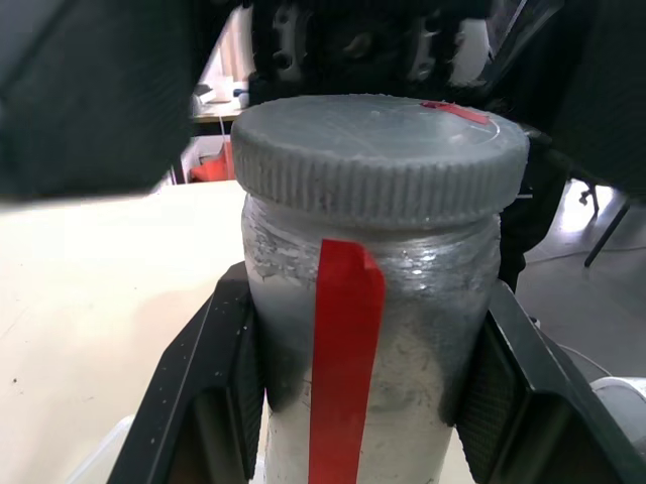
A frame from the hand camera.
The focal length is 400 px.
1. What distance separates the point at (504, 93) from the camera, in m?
0.084 m.
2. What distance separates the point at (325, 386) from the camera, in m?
0.066 m.
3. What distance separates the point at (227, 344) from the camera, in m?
0.063 m.
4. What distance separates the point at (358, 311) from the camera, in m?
0.059 m.
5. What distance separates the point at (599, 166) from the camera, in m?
0.061 m.
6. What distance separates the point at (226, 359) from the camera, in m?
0.061 m.
